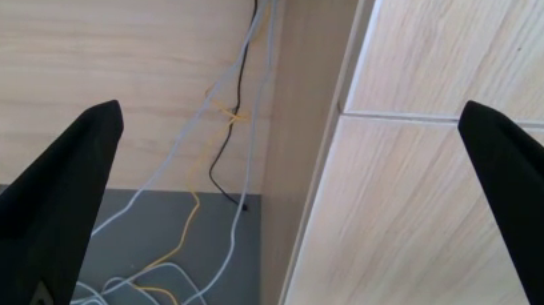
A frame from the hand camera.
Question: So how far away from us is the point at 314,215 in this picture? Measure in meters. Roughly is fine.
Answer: 0.49 meters

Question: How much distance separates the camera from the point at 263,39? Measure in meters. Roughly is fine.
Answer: 0.84 meters

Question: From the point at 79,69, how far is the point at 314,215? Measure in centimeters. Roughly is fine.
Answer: 65 centimeters

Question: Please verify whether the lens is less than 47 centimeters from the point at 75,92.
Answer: no

